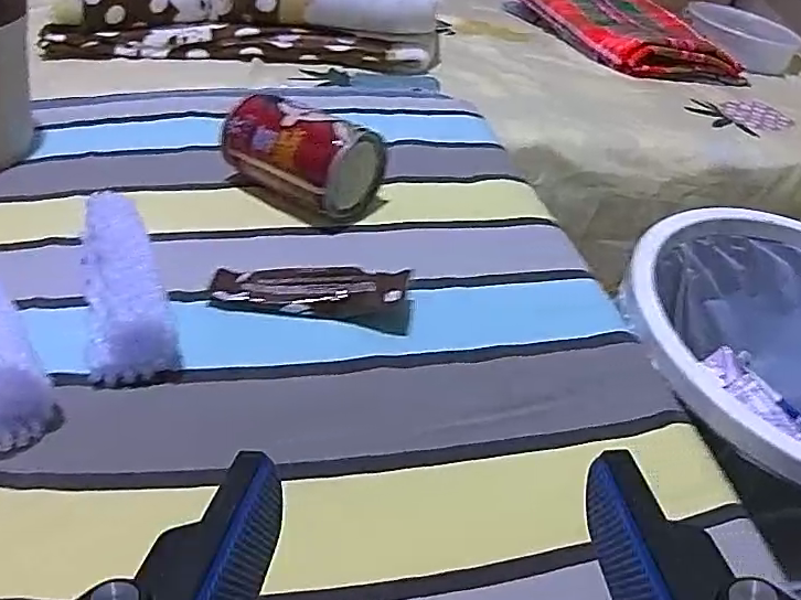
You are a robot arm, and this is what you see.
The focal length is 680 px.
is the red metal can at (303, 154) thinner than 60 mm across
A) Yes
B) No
A
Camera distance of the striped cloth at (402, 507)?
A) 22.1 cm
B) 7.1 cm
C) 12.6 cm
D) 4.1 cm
A
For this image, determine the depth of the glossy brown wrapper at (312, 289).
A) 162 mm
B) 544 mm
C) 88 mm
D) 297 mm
D
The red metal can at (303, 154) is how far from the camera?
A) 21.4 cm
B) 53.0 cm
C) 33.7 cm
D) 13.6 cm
C
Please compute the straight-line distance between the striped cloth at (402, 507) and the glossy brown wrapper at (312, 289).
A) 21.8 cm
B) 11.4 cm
B
